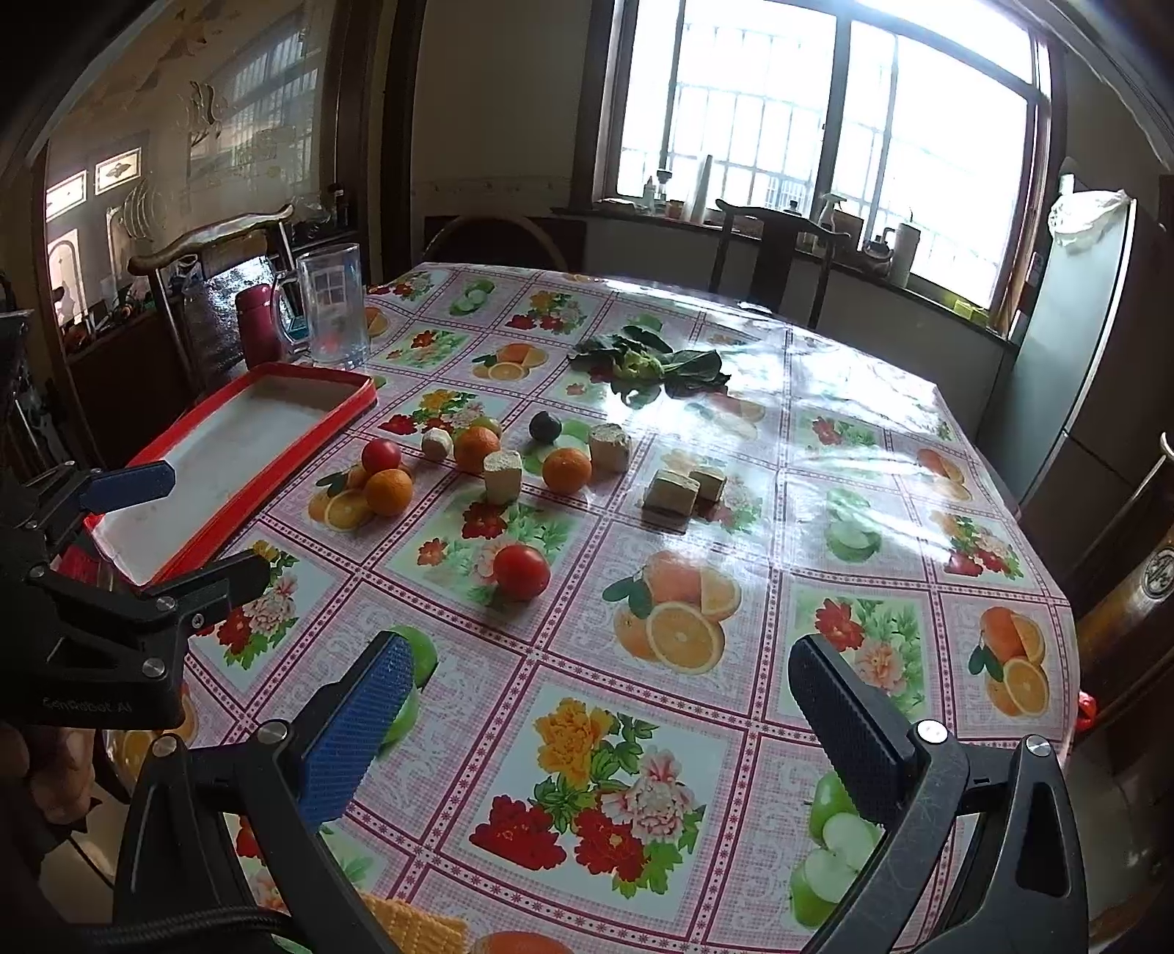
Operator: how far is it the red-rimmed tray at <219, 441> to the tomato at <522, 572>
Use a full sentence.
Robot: As the crow flies, the red-rimmed tray at <219, 441> to the tomato at <522, 572> is 381 millimetres.
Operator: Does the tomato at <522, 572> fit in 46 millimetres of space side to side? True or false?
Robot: true
